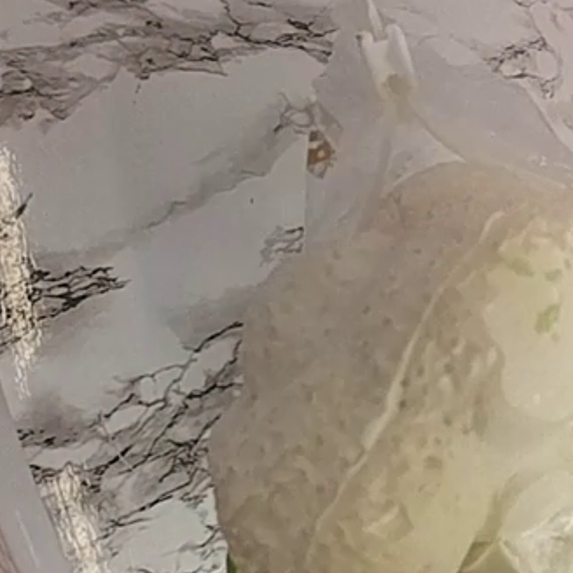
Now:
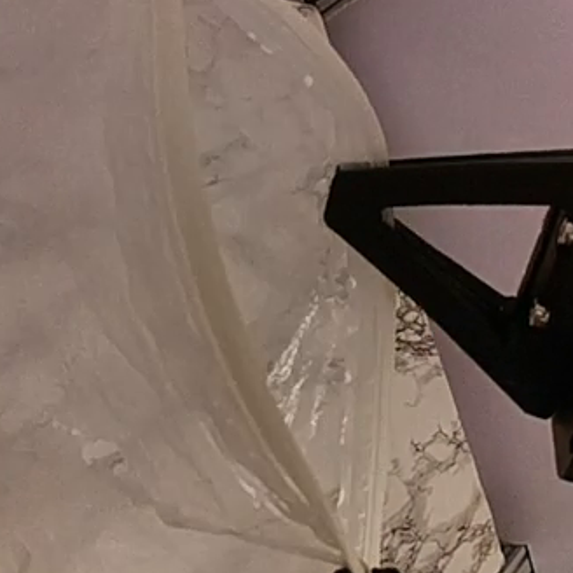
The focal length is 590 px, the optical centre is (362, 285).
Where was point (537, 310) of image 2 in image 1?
moved
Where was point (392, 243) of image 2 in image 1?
moved
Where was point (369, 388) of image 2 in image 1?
out of view
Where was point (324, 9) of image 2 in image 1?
out of view
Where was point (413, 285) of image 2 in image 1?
moved
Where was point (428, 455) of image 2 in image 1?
out of view
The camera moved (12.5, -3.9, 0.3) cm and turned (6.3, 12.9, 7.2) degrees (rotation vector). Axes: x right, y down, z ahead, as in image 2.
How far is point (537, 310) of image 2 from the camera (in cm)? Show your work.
Same point in image 1: it moved, so can't triangulate
Depth by eye ~ 13.3 cm
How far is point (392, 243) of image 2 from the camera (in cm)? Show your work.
Same point in image 1: it moved, so can't triangulate
Depth by eye ~ 15.3 cm
